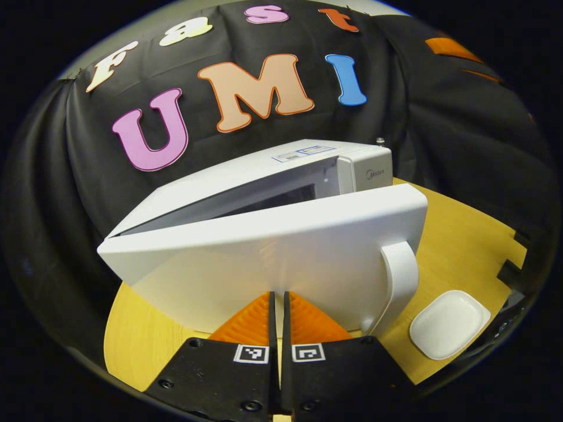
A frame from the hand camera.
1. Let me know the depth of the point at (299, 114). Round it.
Around 56 centimetres
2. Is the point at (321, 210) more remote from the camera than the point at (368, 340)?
Yes
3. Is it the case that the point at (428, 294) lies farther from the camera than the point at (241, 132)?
No
